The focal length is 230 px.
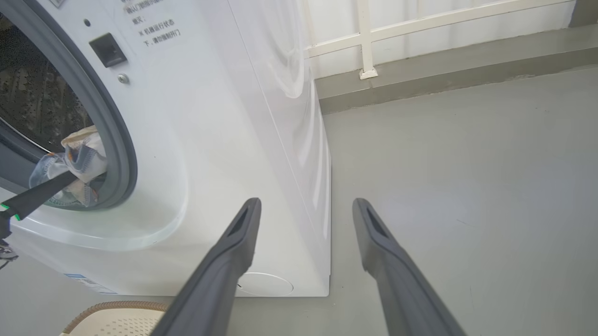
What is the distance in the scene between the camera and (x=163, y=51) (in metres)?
0.15

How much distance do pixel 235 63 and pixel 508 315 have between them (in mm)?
482

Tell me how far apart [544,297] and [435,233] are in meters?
0.17

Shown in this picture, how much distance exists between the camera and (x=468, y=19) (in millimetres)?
755

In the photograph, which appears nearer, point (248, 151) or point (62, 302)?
point (248, 151)

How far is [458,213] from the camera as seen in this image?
0.47 meters

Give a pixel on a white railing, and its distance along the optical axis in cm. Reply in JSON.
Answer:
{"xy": [365, 45], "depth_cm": 82.8}

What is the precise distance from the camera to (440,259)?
41.0cm

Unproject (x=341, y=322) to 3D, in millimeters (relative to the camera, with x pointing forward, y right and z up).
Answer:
(381, 71, -258)

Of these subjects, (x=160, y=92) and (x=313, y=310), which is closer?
(x=160, y=92)

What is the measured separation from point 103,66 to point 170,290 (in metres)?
0.43

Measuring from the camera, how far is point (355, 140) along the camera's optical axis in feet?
2.46

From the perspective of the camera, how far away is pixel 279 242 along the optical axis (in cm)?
29.2

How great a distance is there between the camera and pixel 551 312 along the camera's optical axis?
0.30 m

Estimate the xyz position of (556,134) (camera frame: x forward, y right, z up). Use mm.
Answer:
(542, 641, 83)

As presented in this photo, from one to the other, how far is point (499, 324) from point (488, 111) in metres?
0.60

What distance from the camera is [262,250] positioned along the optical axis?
0.31 m

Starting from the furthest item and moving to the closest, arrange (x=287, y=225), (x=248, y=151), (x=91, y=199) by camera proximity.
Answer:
(x=91, y=199)
(x=287, y=225)
(x=248, y=151)

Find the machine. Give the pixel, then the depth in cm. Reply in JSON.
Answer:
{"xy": [224, 116], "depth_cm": 18.2}
